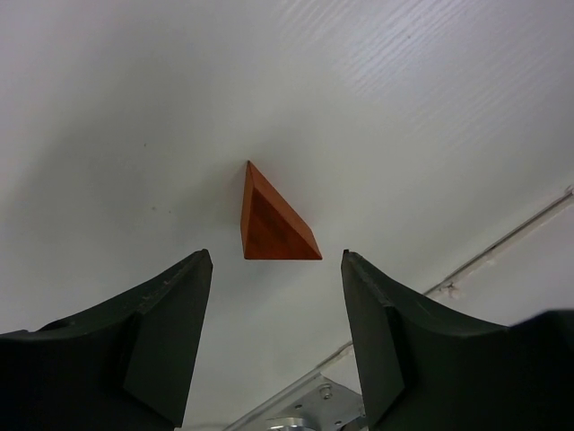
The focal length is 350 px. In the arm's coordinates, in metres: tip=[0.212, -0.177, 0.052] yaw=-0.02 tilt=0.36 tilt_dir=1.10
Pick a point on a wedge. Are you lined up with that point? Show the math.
Wedge: pixel (271, 218)
Where the gripper would land: (267, 228)
Error right in the image ≈ 0.002 m
Error up in the image ≈ 0.005 m
Image right, in the arm's axes = (cos(yaw), sin(yaw)) = (cos(-0.02), sin(-0.02)) = (1.000, -0.020)
Image up, in the arm's axes = (-sin(yaw), cos(yaw)) = (0.020, 1.000)
Move = error right · image right + error up · image up = 0.002 · (1.000, -0.020) + 0.005 · (0.020, 1.000) = (0.002, 0.005) m
Goal = tip + move = (0.212, -0.177) + (0.002, 0.005) = (0.214, -0.172) m
Length of the move = √(0.002² + 0.005²) = 0.005 m
Lined up (within 0.02 m)? 0.005 < 0.02, so yes
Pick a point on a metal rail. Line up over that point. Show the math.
Metal rail: pixel (502, 243)
Where the gripper would land: (267, 228)
Error right in the image ≈ 0.168 m
Error up in the image ≈ -0.052 m
Image right, in the arm's axes = (cos(yaw), sin(yaw)) = (cos(-0.02), sin(-0.02)) = (1.000, -0.020)
Image up, in the arm's axes = (-sin(yaw), cos(yaw)) = (0.020, 1.000)
Move = error right · image right + error up · image up = 0.168 · (1.000, -0.020) + (-0.052) · (0.020, 1.000) = (0.167, -0.055) m
Goal = tip + move = (0.212, -0.177) + (0.167, -0.055) = (0.379, -0.232) m
Length of the move = √(0.167² + (-0.055)²) = 0.176 m
Lined up already (within 0.02 m)? 0.176 ≥ 0.02, so no
